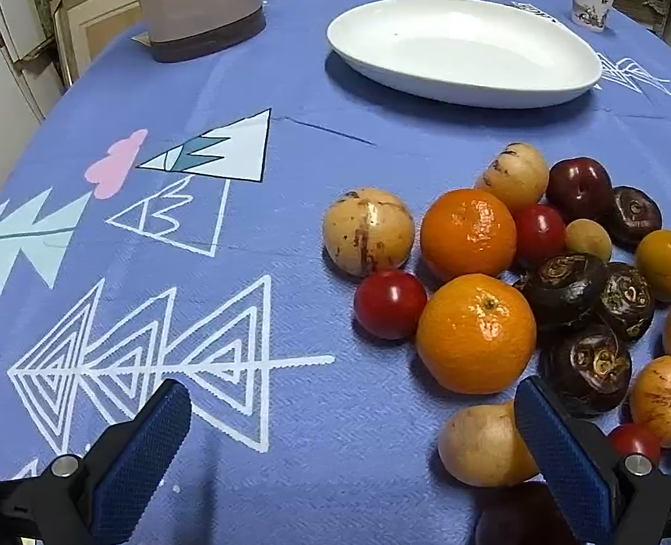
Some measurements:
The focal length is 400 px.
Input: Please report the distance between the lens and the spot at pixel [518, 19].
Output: 35.2 cm
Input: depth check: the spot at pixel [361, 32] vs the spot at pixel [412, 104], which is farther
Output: The spot at pixel [361, 32]
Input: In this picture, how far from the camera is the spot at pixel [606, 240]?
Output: 17.1 cm
